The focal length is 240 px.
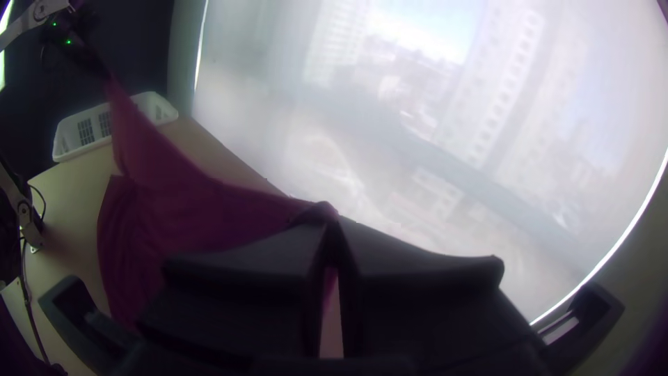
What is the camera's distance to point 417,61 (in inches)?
21.46

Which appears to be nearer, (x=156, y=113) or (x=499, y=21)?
(x=499, y=21)

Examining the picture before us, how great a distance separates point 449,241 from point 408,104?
0.42m

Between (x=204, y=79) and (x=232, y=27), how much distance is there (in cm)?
34.7

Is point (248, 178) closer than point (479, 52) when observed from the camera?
No

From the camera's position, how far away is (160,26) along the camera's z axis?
43.70 inches

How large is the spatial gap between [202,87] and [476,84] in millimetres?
1192

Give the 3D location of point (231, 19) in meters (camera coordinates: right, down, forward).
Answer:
(-0.440, -0.599, 0.823)

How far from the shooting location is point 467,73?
48.6cm

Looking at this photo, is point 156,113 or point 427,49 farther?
point 156,113

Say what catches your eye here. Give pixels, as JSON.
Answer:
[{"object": "t-shirt", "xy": [188, 209]}]

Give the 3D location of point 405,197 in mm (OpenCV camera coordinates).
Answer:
(207, 110, 675)

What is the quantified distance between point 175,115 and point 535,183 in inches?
45.89

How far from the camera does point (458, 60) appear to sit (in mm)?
489

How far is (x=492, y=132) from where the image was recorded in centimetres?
49.1

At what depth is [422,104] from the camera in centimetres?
57.3

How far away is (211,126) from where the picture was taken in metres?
1.10

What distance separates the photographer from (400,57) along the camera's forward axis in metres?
0.56
